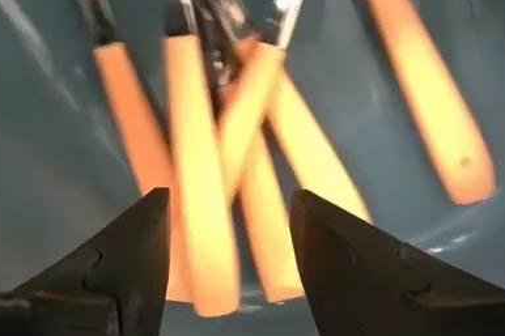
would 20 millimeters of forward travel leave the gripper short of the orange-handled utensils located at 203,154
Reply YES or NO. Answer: YES.
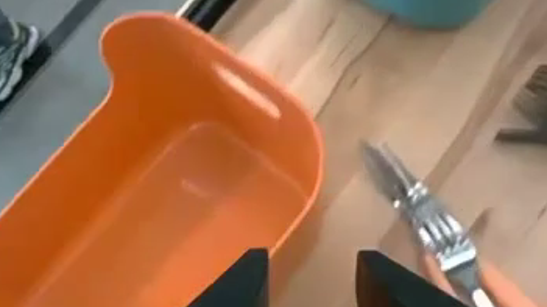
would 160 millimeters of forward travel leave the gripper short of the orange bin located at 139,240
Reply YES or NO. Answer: YES.
